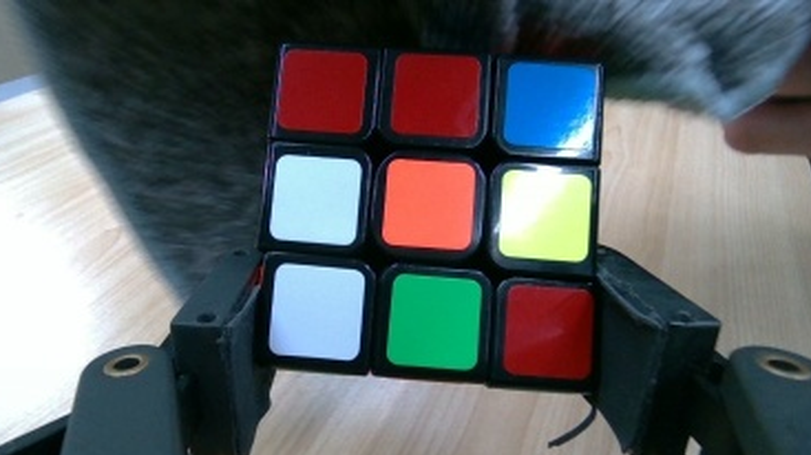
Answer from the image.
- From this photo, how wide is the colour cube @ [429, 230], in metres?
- 0.061 m
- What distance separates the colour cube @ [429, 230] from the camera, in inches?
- 3.4 in
